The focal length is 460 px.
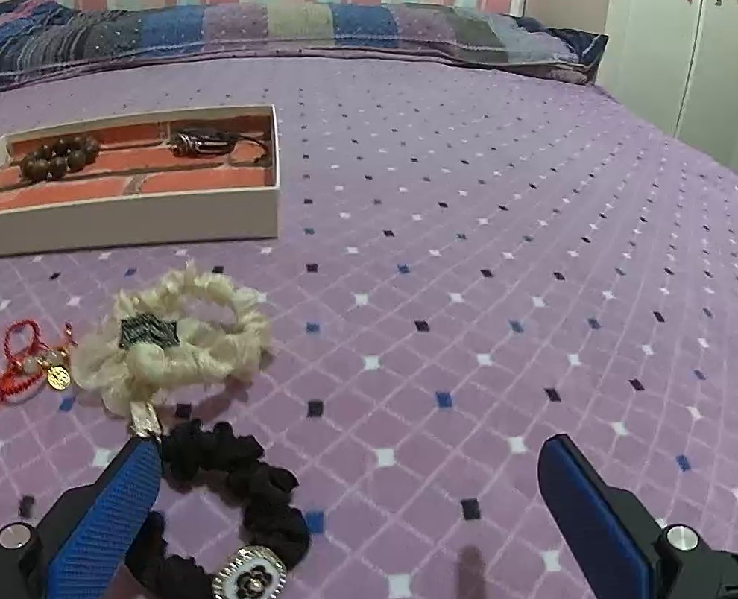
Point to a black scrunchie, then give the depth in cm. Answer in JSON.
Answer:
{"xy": [234, 524], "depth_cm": 13.2}

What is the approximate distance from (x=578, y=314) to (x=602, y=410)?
0.075m

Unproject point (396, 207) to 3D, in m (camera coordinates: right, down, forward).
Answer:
(0.021, -0.069, 0.343)

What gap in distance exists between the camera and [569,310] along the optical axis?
0.822 ft

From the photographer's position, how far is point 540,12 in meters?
1.420

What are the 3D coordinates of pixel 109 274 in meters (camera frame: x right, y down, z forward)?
(-0.150, -0.015, 0.237)

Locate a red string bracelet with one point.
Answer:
(25, 367)

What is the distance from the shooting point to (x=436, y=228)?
0.320 m

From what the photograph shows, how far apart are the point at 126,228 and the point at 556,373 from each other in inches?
10.23

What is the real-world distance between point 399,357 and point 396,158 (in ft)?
0.924

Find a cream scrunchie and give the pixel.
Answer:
(174, 345)

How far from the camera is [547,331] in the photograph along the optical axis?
233mm

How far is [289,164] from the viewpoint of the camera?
400mm

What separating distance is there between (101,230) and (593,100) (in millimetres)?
1140

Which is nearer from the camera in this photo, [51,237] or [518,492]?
[518,492]

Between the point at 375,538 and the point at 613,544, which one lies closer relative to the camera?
the point at 613,544

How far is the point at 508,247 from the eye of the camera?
1.008ft

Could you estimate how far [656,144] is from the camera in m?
0.698

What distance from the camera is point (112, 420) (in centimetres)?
15.7

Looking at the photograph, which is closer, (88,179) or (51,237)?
(51,237)
